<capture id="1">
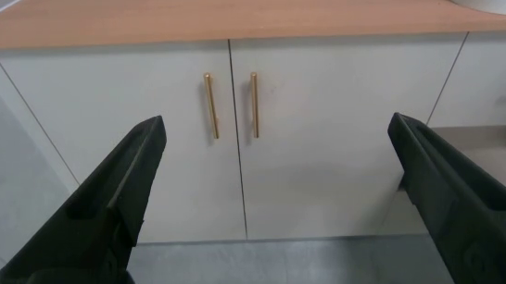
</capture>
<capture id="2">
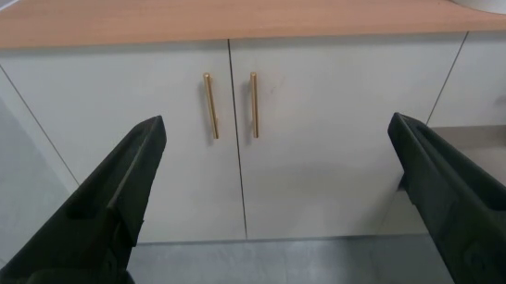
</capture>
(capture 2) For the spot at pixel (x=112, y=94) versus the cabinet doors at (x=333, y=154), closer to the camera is the spot at pixel (x=112, y=94).
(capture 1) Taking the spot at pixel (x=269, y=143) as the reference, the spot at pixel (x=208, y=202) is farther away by 14.7 centimetres.
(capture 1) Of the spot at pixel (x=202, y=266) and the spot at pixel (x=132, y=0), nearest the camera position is the spot at pixel (x=132, y=0).
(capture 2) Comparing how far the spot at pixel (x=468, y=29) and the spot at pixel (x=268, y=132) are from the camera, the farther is the spot at pixel (x=268, y=132).
